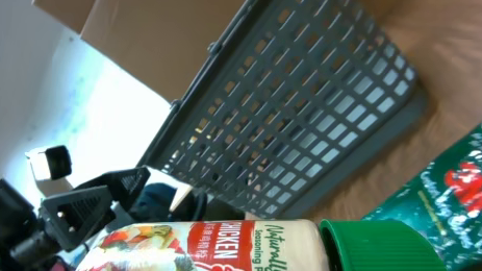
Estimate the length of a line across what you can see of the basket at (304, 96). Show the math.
True size: about 33.8 cm
Edge pixels: (223, 199), (366, 14)
Apparent size = sqrt((366 - 223)^2 + (199 - 14)^2) = 234 px
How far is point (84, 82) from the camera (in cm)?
200.4
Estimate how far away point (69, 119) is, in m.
2.130
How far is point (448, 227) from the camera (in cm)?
30.3
